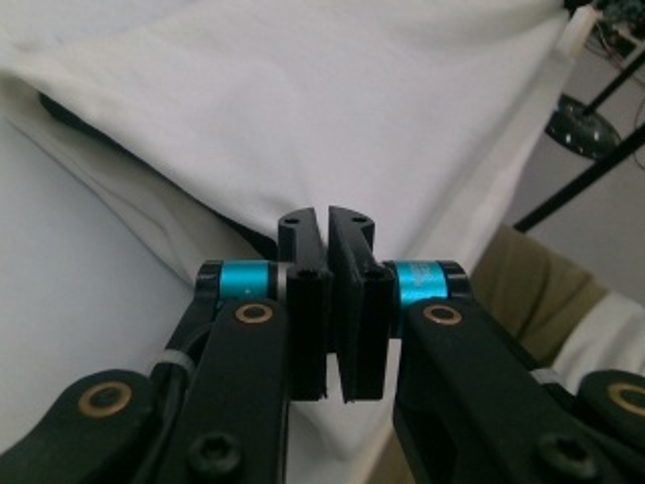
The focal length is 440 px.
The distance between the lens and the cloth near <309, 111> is 21.6 cm.
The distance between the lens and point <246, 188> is 16.5 cm.
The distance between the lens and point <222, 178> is 16.3 cm.
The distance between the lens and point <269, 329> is 6.8 cm.
